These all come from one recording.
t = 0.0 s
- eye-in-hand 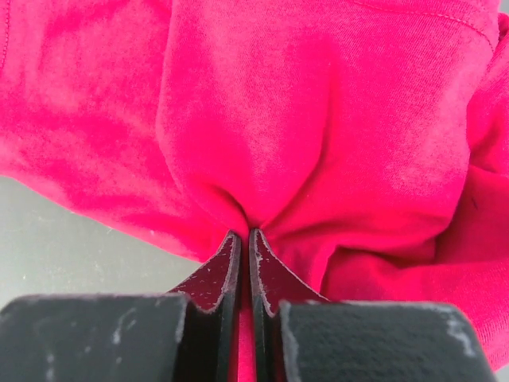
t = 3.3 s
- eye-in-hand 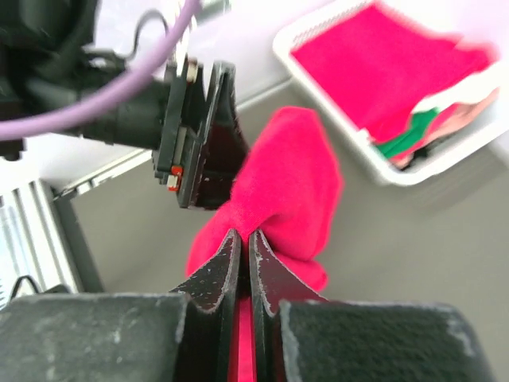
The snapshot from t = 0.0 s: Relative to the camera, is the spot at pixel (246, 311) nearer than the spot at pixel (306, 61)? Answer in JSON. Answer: {"result": true}
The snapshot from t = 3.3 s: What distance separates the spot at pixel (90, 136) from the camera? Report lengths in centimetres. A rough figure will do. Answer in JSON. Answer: {"result_cm": 23}
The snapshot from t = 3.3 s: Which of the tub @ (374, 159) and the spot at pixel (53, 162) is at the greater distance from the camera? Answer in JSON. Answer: {"result": "spot at pixel (53, 162)"}
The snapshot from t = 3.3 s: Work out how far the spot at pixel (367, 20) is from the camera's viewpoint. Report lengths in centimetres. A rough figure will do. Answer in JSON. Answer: {"result_cm": 56}
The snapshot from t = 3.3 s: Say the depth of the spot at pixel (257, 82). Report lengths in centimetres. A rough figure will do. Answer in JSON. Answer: {"result_cm": 65}
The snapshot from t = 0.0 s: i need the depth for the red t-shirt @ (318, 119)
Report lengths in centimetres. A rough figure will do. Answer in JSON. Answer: {"result_cm": 14}
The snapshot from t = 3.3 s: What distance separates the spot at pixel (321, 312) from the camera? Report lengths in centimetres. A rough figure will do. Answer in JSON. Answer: {"result_cm": 3}
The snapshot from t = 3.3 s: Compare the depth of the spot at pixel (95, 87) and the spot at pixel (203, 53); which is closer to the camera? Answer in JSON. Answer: {"result": "spot at pixel (95, 87)"}
